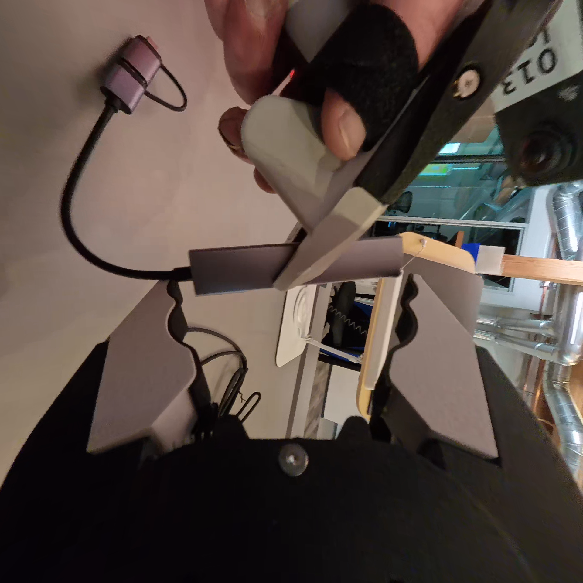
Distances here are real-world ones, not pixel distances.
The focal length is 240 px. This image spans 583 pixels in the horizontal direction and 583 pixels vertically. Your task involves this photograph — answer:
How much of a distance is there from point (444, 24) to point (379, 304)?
37.0cm

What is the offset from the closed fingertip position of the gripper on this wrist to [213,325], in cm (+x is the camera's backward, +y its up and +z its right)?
(-11.4, -5.2, -8.6)

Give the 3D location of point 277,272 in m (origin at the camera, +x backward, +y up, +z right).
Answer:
(-0.113, 0.009, -0.006)

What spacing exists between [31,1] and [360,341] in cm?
211.6

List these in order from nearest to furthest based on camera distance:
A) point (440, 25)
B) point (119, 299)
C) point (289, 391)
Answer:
point (440, 25), point (119, 299), point (289, 391)

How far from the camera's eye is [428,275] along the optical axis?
441mm

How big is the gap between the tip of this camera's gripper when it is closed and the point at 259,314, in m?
0.220

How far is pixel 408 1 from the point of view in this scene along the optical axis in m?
0.064

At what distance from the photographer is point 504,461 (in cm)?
5.3

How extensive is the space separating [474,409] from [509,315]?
5008mm

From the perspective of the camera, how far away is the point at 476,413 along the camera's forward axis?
0.062 m

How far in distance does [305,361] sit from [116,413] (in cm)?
59.0

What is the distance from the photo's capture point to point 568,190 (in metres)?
2.736

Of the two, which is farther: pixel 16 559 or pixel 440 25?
pixel 440 25

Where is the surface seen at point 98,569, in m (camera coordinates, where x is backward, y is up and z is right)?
(-0.037, -0.042, -0.029)

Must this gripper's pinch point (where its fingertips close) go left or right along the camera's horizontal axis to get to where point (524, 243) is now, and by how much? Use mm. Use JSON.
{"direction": "right", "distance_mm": 3181}

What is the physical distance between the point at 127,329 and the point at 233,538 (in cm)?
7.2

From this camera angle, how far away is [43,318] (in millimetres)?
133

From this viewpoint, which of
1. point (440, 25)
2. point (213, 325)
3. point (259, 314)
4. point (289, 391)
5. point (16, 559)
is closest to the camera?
point (16, 559)

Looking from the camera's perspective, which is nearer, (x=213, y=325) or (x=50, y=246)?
(x=50, y=246)

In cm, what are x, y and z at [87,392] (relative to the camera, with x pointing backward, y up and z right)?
(-6.6, -2.7, -5.5)

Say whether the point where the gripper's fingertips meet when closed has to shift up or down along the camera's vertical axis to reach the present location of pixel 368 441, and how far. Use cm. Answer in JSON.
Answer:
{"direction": "down", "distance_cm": 4.7}

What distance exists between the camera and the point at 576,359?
2313 millimetres

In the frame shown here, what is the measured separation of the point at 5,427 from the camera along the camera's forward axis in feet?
0.414

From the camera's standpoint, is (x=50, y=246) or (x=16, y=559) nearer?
(x=16, y=559)

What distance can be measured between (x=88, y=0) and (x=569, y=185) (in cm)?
422.0

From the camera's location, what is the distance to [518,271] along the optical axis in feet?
7.555
